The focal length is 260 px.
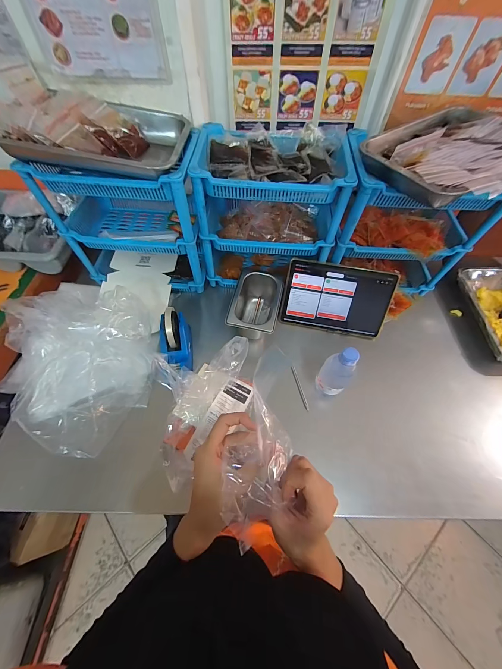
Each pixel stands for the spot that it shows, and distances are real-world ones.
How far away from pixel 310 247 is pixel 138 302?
1.338 ft

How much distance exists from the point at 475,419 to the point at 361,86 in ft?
2.449

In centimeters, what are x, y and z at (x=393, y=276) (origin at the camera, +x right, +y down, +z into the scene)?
(33.0, -13.3, 59.8)

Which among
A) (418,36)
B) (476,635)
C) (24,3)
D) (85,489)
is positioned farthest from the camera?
(476,635)

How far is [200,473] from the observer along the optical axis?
0.297m

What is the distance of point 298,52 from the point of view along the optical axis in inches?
19.78

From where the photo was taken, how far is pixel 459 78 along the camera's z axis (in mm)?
525

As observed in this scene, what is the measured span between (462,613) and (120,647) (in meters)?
1.392

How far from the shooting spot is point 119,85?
19.71 inches

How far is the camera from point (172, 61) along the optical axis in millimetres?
465

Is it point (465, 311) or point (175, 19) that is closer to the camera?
point (175, 19)

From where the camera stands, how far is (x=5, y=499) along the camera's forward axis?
1.728ft

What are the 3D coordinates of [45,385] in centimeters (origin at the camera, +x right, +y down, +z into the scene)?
(-40.6, 10.1, 51.1)

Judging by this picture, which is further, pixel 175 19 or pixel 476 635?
pixel 476 635

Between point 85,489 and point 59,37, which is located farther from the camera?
point 85,489

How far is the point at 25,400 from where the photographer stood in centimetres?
48.4

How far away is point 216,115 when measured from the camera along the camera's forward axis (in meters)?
0.592

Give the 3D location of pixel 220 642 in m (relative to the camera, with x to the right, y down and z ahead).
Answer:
(-0.037, 0.367, 0.308)

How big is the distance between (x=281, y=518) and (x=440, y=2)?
2.765 ft

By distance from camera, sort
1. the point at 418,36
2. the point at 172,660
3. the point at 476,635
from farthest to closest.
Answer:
1. the point at 476,635
2. the point at 418,36
3. the point at 172,660

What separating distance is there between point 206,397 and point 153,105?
0.588m

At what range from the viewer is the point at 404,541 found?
1.099 meters

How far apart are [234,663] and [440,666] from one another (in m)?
1.237
